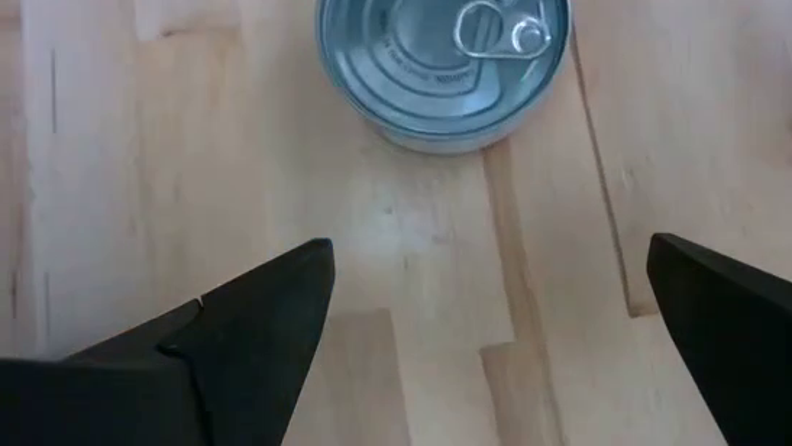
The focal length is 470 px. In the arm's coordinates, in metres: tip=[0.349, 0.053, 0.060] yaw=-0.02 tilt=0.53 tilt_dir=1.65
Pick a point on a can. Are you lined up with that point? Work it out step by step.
Can: pixel (443, 34)
Where the gripper would land: (495, 266)
Offset right in the picture: about -0.018 m
Offset up in the picture: about 0.080 m
Picture right, in the arm's axes = (cos(yaw), sin(yaw)) = (cos(-0.02), sin(-0.02)) = (1.000, -0.020)
Picture up, in the arm's axes = (-sin(yaw), cos(yaw)) = (0.020, 1.000)
Move = offset right * picture right + offset up * picture up = -0.018 * (1.000, -0.020) + 0.080 * (0.020, 1.000) = (-0.016, 0.080) m
Target = tip + move = (0.349, 0.053) + (-0.016, 0.080) = (0.333, 0.133) m
Distance to move = sqrt((-0.016)^2 + 0.080^2) = 0.082 m
Lined up (within 0.02 m)? 0.082 >= 0.02, so no
